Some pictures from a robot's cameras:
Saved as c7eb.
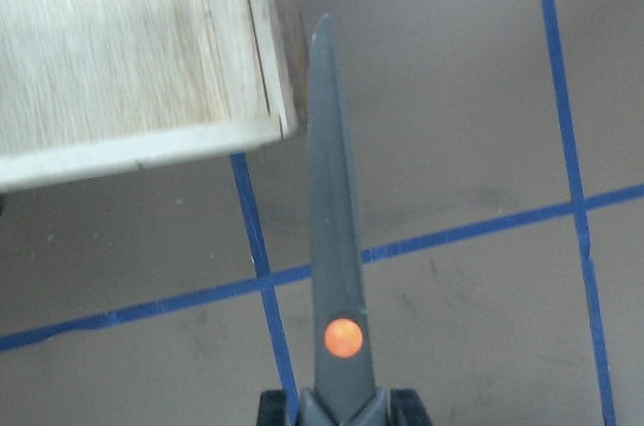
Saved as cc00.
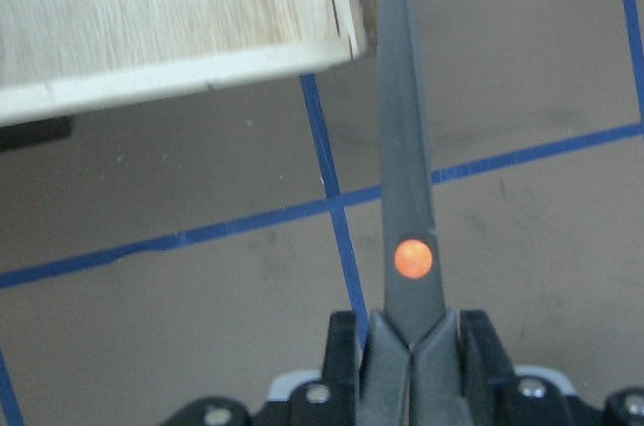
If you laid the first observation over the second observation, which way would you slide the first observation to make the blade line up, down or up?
Up
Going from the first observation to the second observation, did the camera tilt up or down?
Down
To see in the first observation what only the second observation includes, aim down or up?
Down
